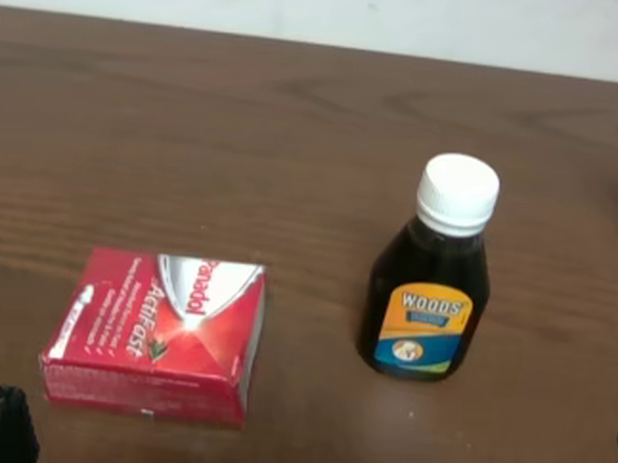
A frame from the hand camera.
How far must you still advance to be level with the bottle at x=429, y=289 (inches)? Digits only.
5.8
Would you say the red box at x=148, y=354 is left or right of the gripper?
left
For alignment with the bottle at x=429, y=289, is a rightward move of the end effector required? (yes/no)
Yes
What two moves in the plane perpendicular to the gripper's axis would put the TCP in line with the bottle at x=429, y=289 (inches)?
right 2.0, down 3.1
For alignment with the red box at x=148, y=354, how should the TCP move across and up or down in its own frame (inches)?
left 2.7, down 4.0
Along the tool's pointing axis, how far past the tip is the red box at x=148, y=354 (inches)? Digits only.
5.2
